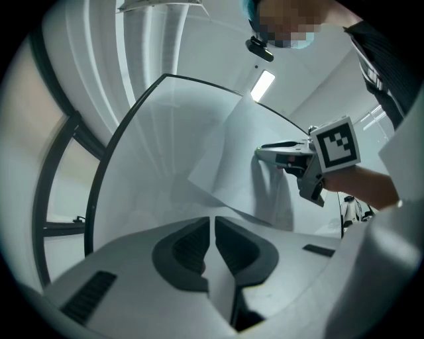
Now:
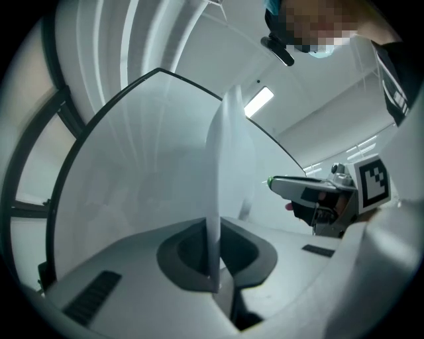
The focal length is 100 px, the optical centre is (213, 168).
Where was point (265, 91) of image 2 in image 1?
[265, 74]
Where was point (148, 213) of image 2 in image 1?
[182, 193]
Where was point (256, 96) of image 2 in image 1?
[258, 82]
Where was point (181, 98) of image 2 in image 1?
[190, 96]
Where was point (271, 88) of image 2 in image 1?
[271, 70]
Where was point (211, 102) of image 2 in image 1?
[216, 94]
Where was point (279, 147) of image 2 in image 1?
[291, 125]
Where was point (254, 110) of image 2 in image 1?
[260, 94]
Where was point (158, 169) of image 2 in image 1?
[185, 155]
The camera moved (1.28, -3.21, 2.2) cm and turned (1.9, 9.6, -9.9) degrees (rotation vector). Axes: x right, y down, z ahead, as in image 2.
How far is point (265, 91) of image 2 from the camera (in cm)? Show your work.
Match in image 1: (265, 74)
Lens distortion: too large to triangulate
Depth by eye ≈ 112.0 cm
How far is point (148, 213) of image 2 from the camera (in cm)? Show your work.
Match in image 1: (182, 193)
Lens distortion: too large to triangulate
Depth by eye ≈ 12.5 cm
